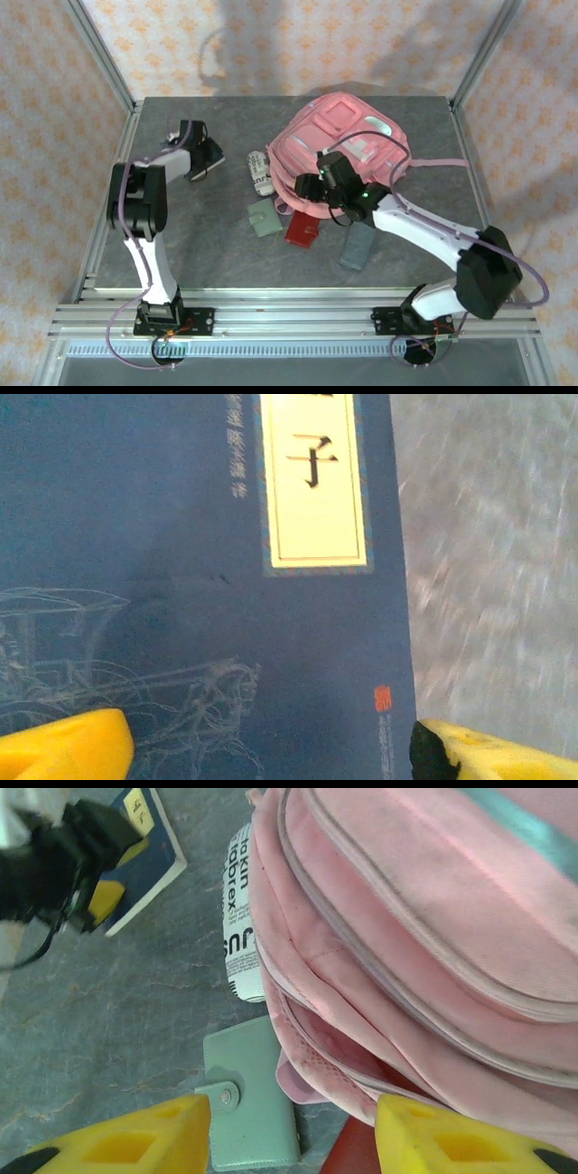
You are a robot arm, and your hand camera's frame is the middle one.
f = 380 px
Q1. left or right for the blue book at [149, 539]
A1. Left

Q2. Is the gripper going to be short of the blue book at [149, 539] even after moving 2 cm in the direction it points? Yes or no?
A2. Yes

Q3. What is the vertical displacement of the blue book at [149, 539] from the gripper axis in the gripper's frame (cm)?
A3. Up 4.1 cm

